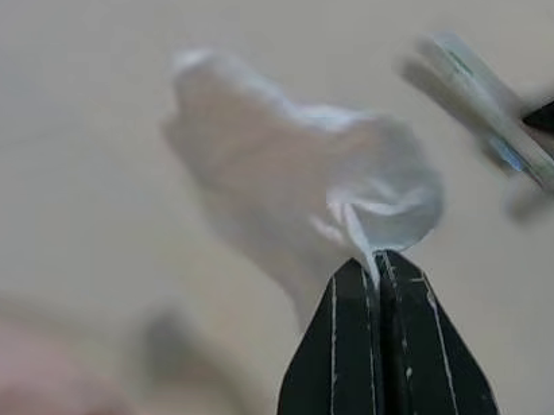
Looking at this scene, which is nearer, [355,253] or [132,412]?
[355,253]

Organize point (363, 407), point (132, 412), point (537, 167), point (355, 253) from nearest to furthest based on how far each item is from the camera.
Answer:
point (363, 407) → point (355, 253) → point (132, 412) → point (537, 167)

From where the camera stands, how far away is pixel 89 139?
32.8 cm

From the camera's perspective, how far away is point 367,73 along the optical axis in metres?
0.36

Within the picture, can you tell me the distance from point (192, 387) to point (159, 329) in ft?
0.10

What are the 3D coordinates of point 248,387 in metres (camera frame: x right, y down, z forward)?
(-0.011, 0.072, 0.227)

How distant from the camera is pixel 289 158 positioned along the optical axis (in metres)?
0.13

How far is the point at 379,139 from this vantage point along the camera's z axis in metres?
0.11

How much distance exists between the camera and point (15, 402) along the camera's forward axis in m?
0.19

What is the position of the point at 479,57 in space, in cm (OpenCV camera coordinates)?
(14.0, -10.4, 36.4)

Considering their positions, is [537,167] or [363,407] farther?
[537,167]

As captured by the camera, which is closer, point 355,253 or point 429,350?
point 429,350

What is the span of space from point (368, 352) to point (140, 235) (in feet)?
0.71

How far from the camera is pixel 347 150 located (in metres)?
0.12

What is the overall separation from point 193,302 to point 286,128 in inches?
5.55

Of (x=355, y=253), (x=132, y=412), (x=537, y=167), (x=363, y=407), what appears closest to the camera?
(x=363, y=407)

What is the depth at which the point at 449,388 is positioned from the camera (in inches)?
2.75

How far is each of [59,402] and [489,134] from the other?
25.4 cm

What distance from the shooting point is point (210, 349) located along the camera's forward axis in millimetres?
238

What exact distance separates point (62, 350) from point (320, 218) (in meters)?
0.17

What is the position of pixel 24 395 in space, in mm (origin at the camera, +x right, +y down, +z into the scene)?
(-84, 63, 197)

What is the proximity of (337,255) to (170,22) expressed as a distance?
1.161ft

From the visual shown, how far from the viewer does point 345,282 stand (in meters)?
0.09
